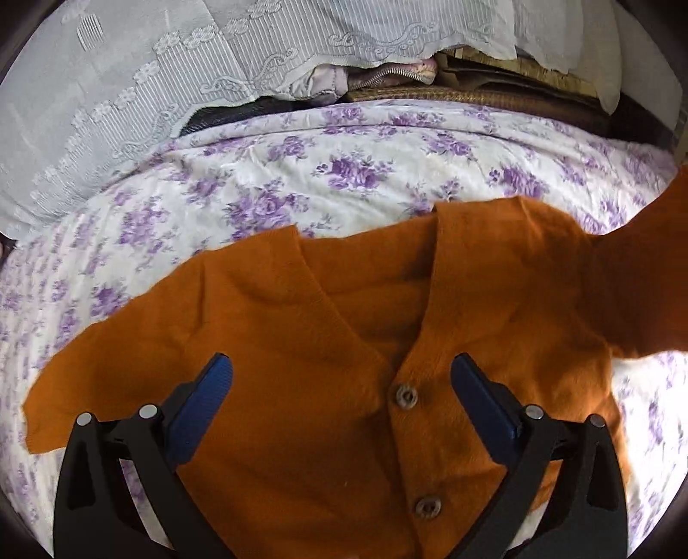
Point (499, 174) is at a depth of nineteen centimetres.
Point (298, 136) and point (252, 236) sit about thirteen centimetres from each other.
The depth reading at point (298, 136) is twenty-five centimetres.
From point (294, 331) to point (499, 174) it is twenty-two centimetres.
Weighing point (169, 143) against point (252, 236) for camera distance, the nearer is point (252, 236).
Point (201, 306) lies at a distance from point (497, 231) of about twenty-two centimetres.
